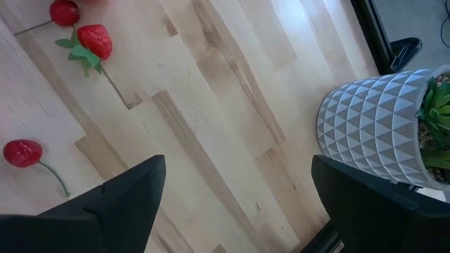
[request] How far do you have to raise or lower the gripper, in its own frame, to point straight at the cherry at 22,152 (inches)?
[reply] 1.1 in down.
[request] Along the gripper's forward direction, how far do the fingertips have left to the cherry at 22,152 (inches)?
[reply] 2.6 in.
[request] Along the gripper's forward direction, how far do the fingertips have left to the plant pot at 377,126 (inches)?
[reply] 5.0 in.
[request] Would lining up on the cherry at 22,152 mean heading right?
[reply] No.
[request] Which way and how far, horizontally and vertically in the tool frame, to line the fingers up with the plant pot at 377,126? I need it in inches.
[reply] 5.9 in right; 1.1 in down.
